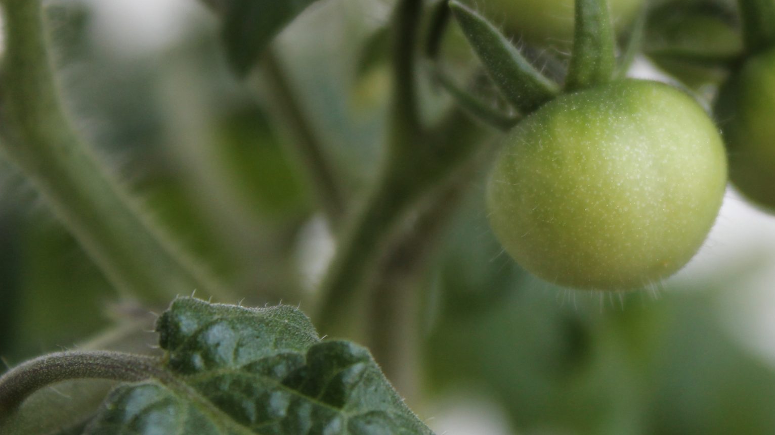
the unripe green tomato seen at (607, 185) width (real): 2.1cm
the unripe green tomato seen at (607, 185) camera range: 16.5cm
